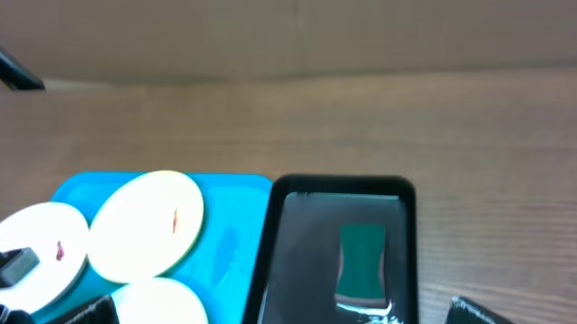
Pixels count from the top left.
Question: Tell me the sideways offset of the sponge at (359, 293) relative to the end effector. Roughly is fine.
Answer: right 3 inches

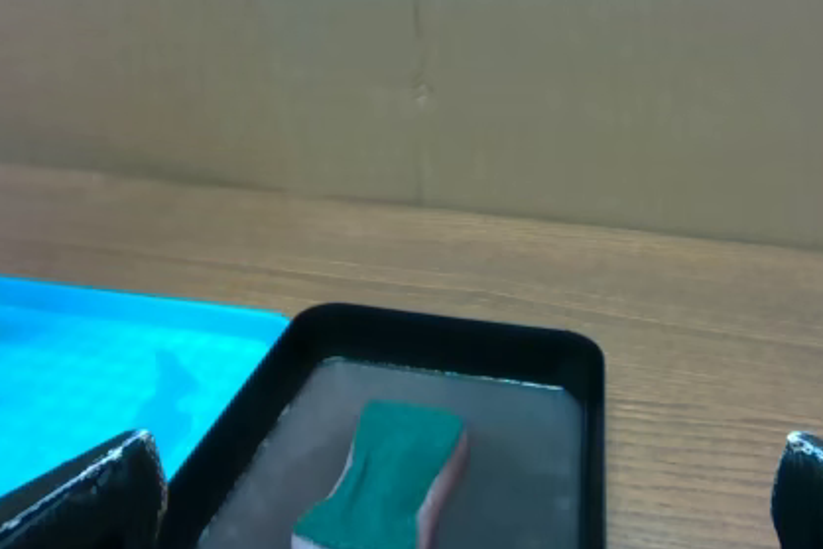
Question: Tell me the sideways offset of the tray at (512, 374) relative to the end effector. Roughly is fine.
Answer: right 1 inch

